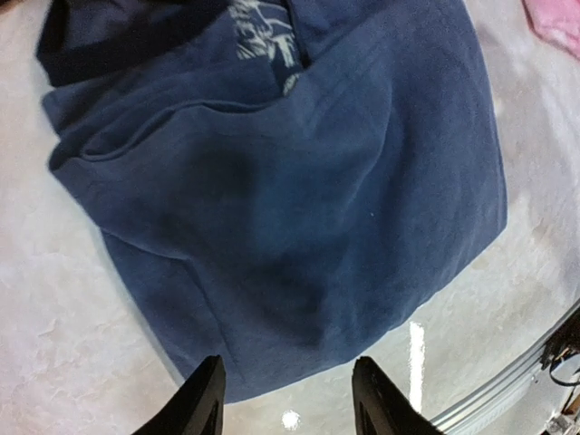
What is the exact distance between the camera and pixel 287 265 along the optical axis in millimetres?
176

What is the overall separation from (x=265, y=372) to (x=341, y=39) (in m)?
0.207

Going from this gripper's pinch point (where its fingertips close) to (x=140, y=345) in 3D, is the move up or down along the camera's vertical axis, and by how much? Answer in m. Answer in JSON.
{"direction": "down", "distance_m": 0.036}

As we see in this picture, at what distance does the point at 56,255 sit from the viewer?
0.151m

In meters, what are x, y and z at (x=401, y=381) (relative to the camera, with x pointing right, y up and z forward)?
(0.107, -0.159, 0.247)

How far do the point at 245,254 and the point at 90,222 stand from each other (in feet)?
0.307

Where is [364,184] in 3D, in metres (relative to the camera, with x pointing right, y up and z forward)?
(0.046, 0.017, 0.180)

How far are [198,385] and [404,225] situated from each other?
0.156 m

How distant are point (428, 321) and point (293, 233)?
0.156 metres

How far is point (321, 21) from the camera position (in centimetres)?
15.0

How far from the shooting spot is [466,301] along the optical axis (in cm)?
24.4

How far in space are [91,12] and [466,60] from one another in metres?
0.233

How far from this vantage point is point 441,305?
0.235 m

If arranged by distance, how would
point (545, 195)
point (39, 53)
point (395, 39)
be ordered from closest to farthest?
1. point (39, 53)
2. point (395, 39)
3. point (545, 195)

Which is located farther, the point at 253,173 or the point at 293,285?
the point at 293,285

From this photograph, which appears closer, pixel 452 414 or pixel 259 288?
pixel 259 288

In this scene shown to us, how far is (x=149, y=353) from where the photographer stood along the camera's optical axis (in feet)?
0.588

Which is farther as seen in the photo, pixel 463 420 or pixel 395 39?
pixel 463 420

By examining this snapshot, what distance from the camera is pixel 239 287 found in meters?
0.166

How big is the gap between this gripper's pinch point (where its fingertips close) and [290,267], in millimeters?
86

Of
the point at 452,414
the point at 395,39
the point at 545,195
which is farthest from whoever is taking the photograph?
the point at 452,414

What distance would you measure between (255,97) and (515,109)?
0.233m

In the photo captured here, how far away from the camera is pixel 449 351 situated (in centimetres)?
25.6

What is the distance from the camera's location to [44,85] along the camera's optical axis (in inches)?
5.07

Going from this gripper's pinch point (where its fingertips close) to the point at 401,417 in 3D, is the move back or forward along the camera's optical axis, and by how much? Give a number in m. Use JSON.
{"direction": "back", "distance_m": 0.035}

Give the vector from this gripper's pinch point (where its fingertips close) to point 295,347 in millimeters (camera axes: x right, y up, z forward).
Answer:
(5, -31, 86)

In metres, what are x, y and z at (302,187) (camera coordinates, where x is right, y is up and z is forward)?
(0.008, 0.014, 0.167)
